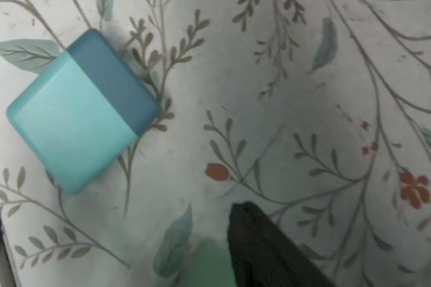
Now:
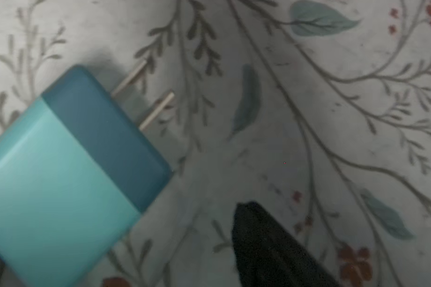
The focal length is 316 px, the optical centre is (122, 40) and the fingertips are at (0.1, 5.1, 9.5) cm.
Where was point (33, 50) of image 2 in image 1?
out of view
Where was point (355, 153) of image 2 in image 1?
[418, 98]
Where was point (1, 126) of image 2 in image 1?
[139, 43]
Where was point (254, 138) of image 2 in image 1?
[330, 75]
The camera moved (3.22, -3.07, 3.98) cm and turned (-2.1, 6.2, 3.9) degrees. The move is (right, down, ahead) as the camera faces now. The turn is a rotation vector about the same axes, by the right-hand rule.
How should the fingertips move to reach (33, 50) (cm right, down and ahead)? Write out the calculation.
Same point in image 1: out of view, so can't triangulate
Estimated depth ≈ 10.8 cm
Right of the camera = (x - centre x) × depth / focal length = (33 - 122) × 10.8 / 316 = -3.0 cm
Down from the camera = (y - centre y) × depth / focal length = (50 - 40) × 10.8 / 316 = 0.3 cm
Offset = (right, down, depth) - fingertips = (-3.0, 0.3, 10.8) - (0.1, 5.1, 9.5) = (-3.1, -4.8, 1.3) cm
Would closing now pinch that exact spot? no
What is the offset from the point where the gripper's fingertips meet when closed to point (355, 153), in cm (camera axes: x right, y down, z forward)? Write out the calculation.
Same point in image 1: (418, 98)
Lens distortion: small
Corrected for the turn = (418, 98) rotated by (2.1, -6.2, -3.9) degrees = (361, 64)
Disparity in y = 64 - 153 = -89 px
Pixels from centre = 64 - 40 = 24 px
Depth = (focal length × move down - pixels from centre × move ahead) / disparity = (316 × (-3.07) - 24 × 3.98) / (-89) = (-970.12 - 95.52) / (-89) = -1065.64 / (-89) = 12.0 cm
Right of the camera ≈ 8.9 cm
Down from the camera ≈ 4.0 cm
Offset = (right, down, depth) - fingertips = (8.9, 4.0, 12.0) - (0.1, 5.1, 9.5) = (8.8, -1.1, 2.5) cm
Would closing now pinch that exact spot? no
